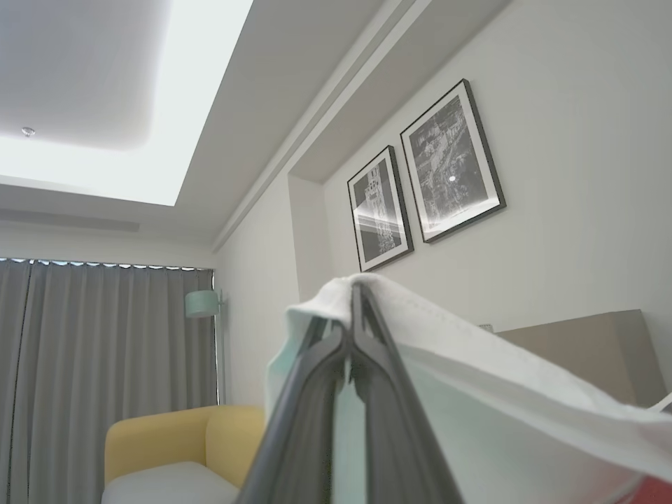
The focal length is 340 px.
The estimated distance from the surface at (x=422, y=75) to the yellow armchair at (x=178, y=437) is 270 cm.
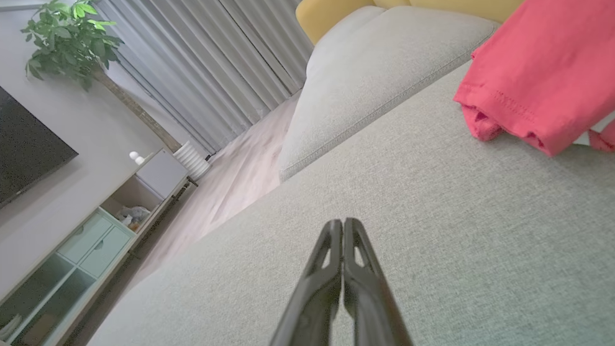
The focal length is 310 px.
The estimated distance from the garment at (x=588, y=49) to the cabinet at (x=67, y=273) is 251 cm.
